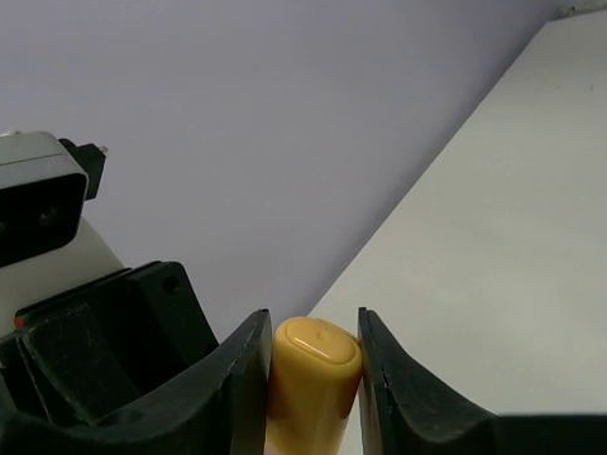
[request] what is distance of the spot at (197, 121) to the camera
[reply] About 63.3cm
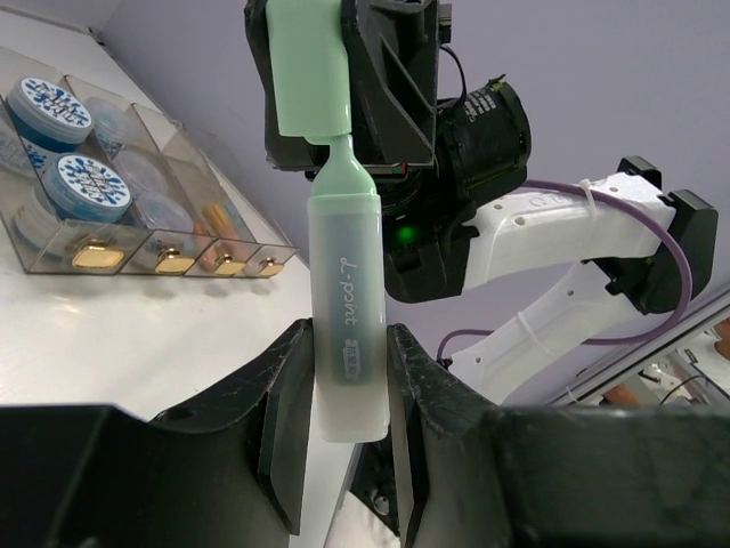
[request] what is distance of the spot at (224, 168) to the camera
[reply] About 79.8cm
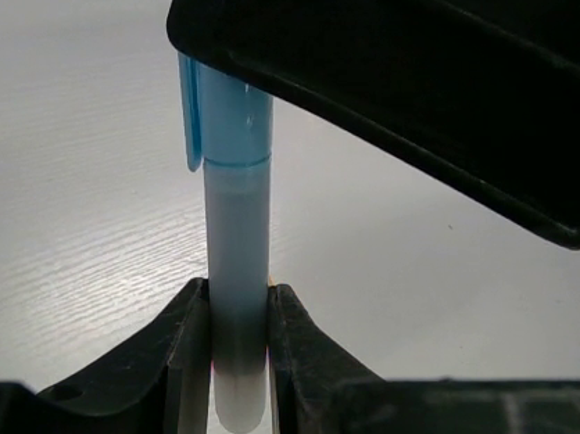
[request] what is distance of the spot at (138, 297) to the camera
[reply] About 29.4cm
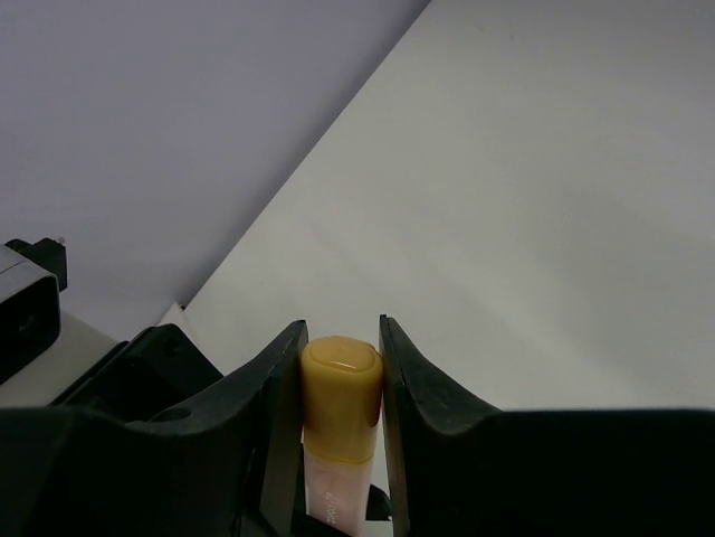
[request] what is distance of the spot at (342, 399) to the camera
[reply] About 11.8cm
